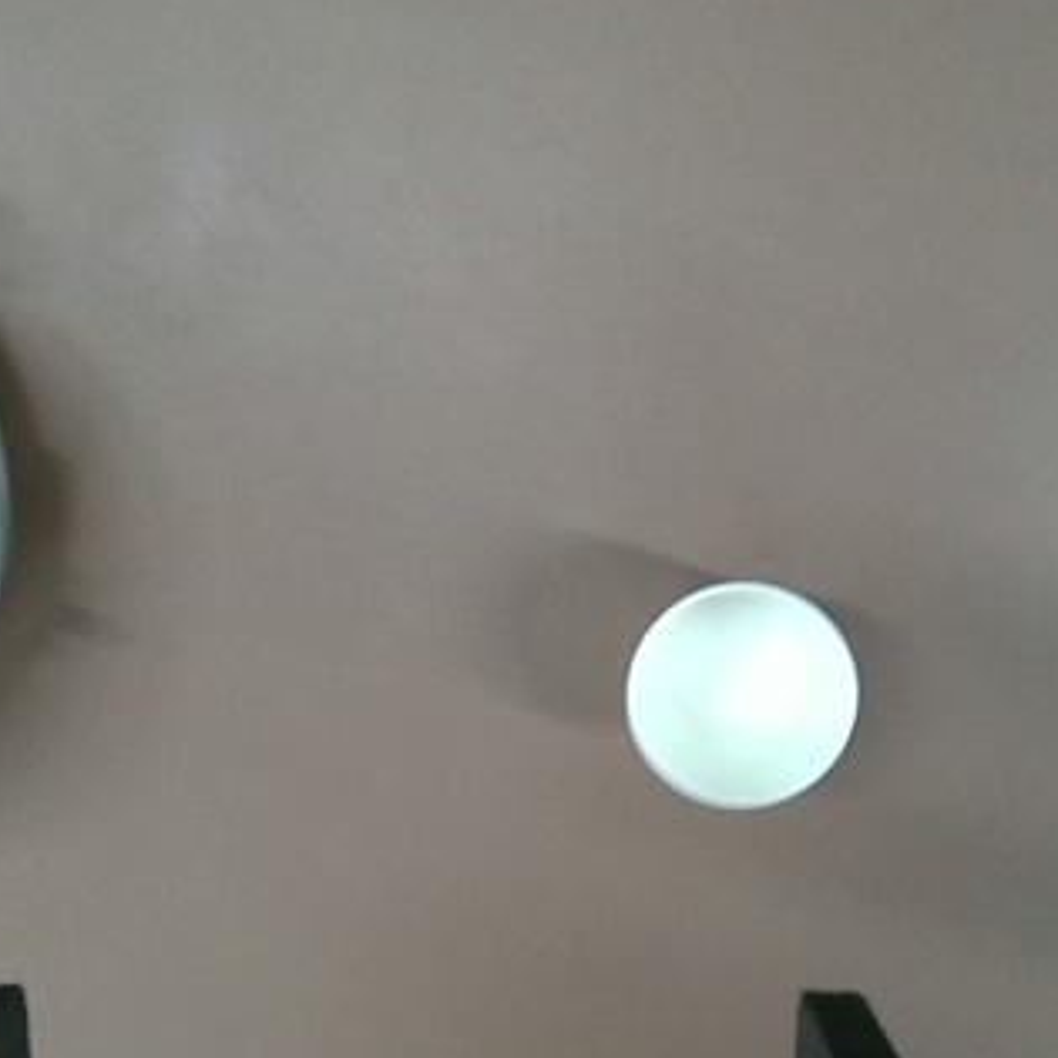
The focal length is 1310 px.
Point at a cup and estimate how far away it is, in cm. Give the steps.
Location: (743, 700)
Edge pixels: (626, 695), (858, 695)
Size in pixels = 858 - 626 = 232 px
Physical size ≈ 7.9 cm
Distance from the camera = focal length · physical size / size in pixels = 1310 · 7.9 / 232 = 44.6 cm
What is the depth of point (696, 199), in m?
0.504
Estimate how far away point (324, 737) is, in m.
0.547
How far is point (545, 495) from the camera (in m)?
0.525
